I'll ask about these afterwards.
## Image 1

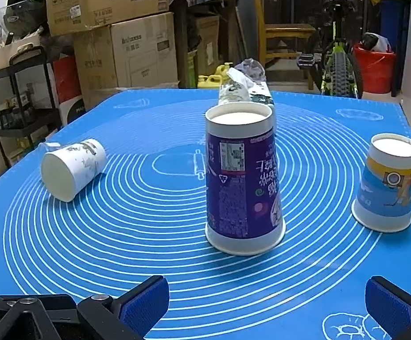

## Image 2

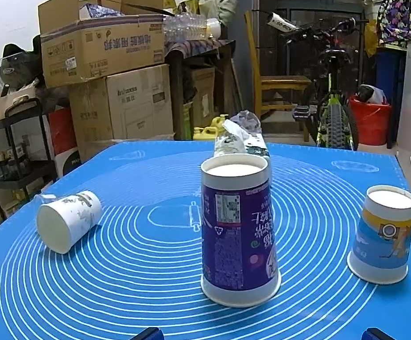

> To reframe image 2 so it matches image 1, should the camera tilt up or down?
Down
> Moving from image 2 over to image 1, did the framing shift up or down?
Down
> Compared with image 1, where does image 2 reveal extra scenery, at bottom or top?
Top
